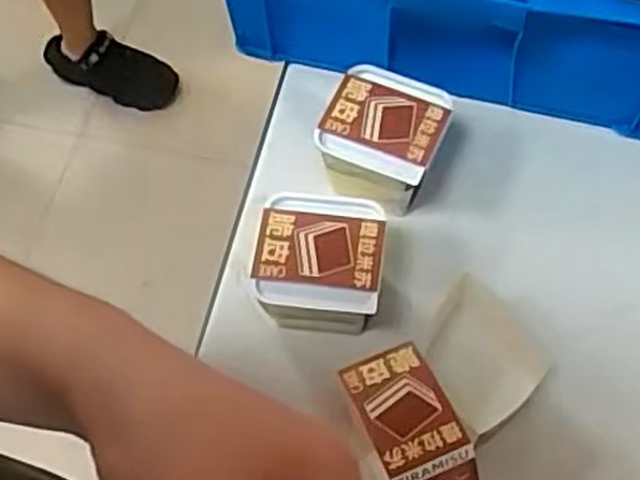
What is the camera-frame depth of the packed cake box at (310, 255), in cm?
63.1
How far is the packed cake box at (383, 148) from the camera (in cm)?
67.7
